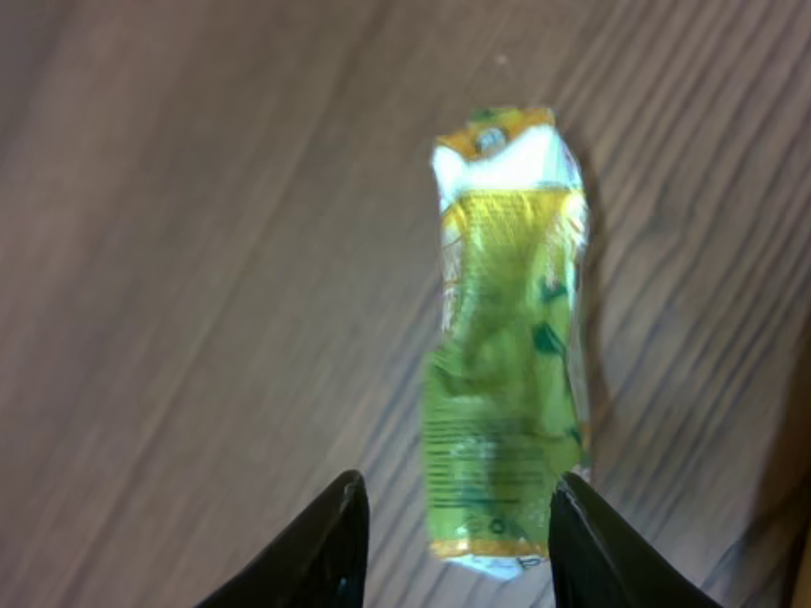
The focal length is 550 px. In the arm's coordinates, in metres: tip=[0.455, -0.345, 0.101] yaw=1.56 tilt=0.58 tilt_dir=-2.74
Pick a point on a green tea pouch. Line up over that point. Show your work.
Green tea pouch: pixel (504, 374)
Going straight down, the gripper lands at: (511, 447)
Offset right in the image ≈ -0.003 m
Offset up in the image ≈ 0.020 m
Image right, in the arm's axes = (cos(yaw), sin(yaw)) = (cos(1.56), sin(1.56)) = (0.011, 1.000)
Image up, in the arm's axes = (-sin(yaw), cos(yaw)) = (-1.000, 0.011)
Move = offset right × image right + offset up × image up = -0.003 × (0.011, 1.000) + 0.020 × (-1.000, 0.011) = (-0.020, -0.003) m
Target = tip + move = (0.455, -0.345) + (-0.020, -0.003) = (0.435, -0.348) m
Length of the move = √((-0.020)² + (-0.003)²) = 0.02022 m
Lined up to begin with (within 0.02 m)? 0.02022 ≥ 0.02, so no
